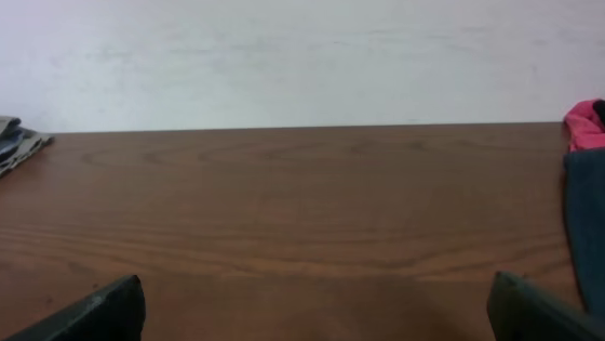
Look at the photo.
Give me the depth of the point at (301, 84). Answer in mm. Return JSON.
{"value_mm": 573}
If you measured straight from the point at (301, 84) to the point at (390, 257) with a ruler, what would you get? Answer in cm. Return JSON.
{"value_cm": 33.7}
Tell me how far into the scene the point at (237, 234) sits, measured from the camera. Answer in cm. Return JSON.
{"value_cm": 38.6}
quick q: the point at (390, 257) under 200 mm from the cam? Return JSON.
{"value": false}
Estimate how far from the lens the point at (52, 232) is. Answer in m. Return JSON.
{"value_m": 0.421}
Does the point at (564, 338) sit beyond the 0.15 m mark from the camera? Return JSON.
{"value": false}
